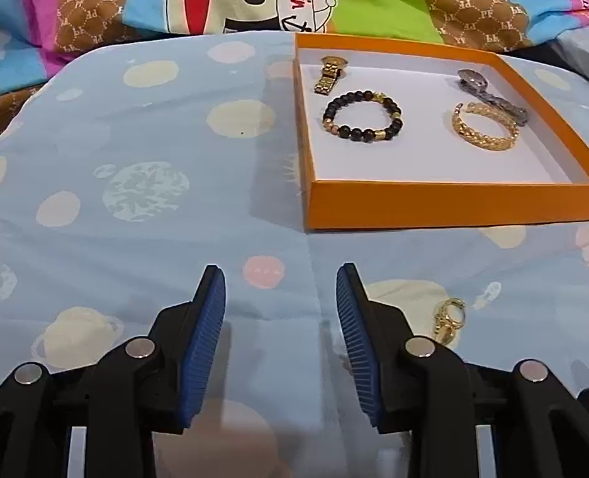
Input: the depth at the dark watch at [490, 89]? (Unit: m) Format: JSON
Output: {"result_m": 0.316}
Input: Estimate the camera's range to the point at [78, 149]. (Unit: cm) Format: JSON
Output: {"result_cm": 23.3}
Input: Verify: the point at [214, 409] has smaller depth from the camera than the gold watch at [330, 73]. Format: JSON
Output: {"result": true}
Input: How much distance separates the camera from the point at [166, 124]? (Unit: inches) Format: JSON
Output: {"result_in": 10.0}
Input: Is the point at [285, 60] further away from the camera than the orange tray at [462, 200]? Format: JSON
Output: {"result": true}
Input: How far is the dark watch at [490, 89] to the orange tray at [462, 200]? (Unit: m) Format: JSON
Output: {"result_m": 0.205}
